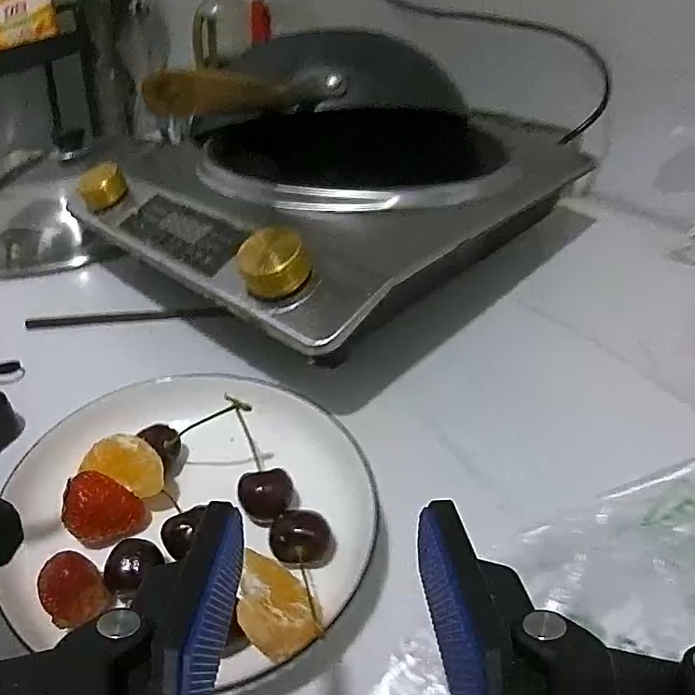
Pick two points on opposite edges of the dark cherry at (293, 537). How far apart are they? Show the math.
Physical size ≈ 2.7 cm
Opposite edges: (270, 537), (331, 537)
Size in pixels = 331 − 270 = 61 px
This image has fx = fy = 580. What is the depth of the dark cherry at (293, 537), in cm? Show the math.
Distance from the camera = focal length × physical size / size in pixels = 580 × 2.7 / 61 = 25.7 cm
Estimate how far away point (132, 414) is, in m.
0.307
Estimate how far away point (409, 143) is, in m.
0.454
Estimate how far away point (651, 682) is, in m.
0.064
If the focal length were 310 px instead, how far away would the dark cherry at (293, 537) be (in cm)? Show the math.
Distance from the camera = focal length × physical size / size in pixels = 310 × 2.7 / 61 = 13.7 cm
